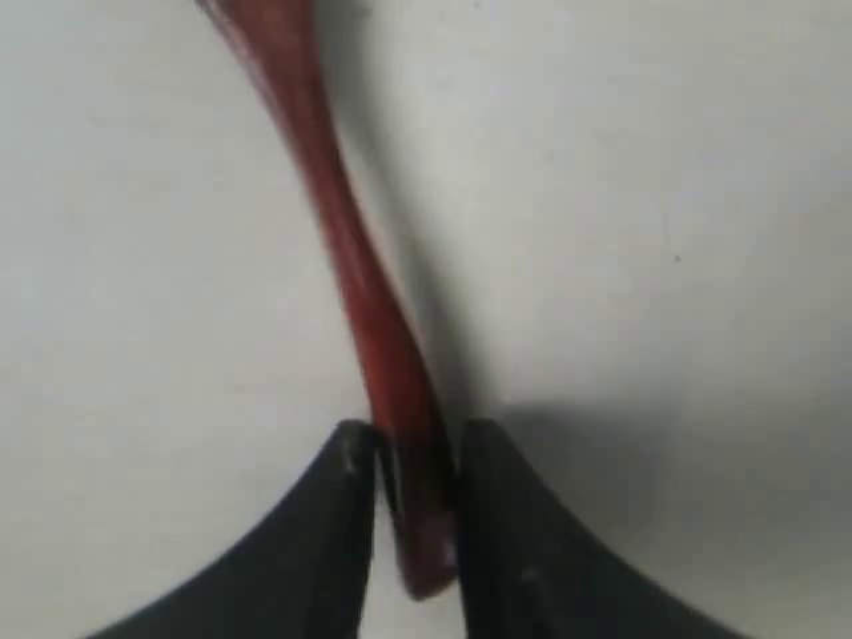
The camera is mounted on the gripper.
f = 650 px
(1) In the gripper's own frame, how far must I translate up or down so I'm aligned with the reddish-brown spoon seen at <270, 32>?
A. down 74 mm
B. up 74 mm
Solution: B
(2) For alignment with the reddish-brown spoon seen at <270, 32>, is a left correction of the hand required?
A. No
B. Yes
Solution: B
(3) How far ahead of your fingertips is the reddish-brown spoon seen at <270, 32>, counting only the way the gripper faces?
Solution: 7 mm
